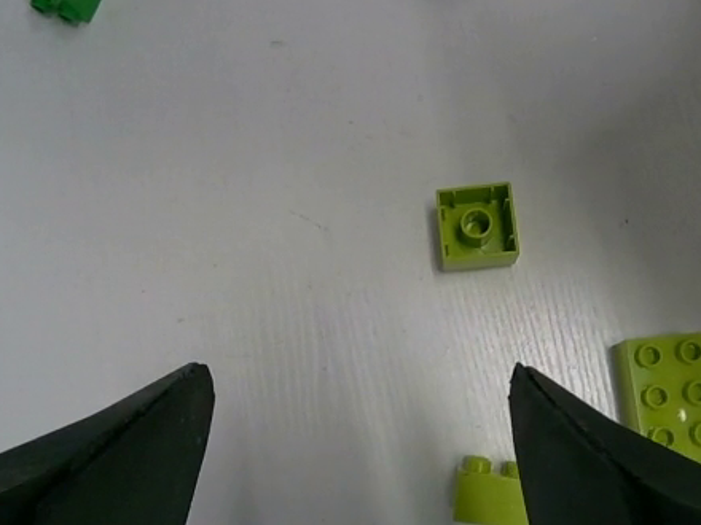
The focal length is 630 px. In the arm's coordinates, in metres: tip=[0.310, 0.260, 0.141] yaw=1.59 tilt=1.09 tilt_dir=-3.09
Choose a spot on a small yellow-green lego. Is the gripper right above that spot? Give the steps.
Small yellow-green lego: at (663, 373)
Spot straight below the gripper: (392, 407)
Offset right in the image ~ 0.109 m
Offset up in the image ~ 0.013 m
Image right, in the arm's axes = (cos(yaw), sin(yaw)) = (cos(1.59), sin(1.59)) = (-0.019, 1.000)
Image up, in the arm's axes = (-sin(yaw), cos(yaw)) = (-1.000, -0.019)
Move = offset right * image right + offset up * image up = 0.109 * (-0.019, 1.000) + 0.013 * (-1.000, -0.019) = (-0.015, 0.109) m
Goal = tip + move = (0.310, 0.260) + (-0.015, 0.109) = (0.295, 0.369) m
Length of the move = sqrt((-0.015)**2 + 0.109**2) = 0.110 m
Lined up (within 0.02 m)? 0.110 >= 0.02, so no
